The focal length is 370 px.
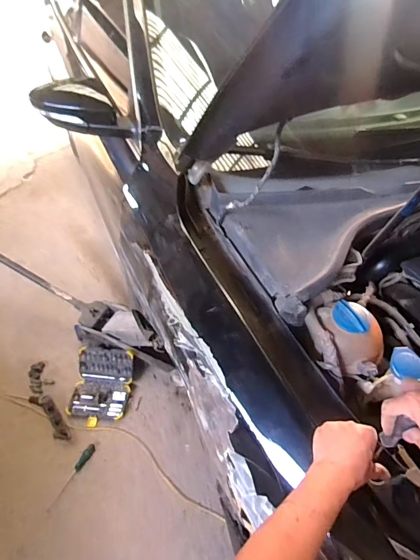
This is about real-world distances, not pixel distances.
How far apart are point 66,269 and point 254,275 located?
6.221ft

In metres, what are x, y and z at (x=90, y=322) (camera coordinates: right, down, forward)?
(-0.566, 0.199, 1.827)

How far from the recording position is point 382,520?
51.2 cm

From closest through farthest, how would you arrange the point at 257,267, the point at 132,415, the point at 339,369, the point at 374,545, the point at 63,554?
1. the point at 374,545
2. the point at 339,369
3. the point at 257,267
4. the point at 63,554
5. the point at 132,415

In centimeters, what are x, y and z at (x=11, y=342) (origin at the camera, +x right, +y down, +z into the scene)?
(-97.3, 30.7, 192.3)

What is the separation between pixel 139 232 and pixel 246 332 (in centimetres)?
42.6

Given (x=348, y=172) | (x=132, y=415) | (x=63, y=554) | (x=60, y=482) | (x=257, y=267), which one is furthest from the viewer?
(x=132, y=415)

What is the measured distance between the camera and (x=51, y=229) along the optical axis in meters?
2.72

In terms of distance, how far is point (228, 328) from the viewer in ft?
2.22

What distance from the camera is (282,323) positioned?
73.3cm

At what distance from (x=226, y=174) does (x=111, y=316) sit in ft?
3.81

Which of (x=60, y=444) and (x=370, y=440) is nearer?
(x=370, y=440)

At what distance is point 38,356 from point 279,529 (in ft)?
5.64

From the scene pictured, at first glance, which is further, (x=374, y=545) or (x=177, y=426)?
(x=177, y=426)

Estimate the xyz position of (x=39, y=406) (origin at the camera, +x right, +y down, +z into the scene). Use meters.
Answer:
(-0.738, 0.552, 1.695)

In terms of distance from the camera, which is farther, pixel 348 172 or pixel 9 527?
pixel 9 527

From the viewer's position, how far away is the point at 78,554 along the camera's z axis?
130.9cm

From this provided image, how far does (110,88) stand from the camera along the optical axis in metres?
2.18

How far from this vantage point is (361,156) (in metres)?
1.05

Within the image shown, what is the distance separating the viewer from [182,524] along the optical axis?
134.8cm

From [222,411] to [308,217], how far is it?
49.1 centimetres

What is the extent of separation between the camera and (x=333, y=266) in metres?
0.77
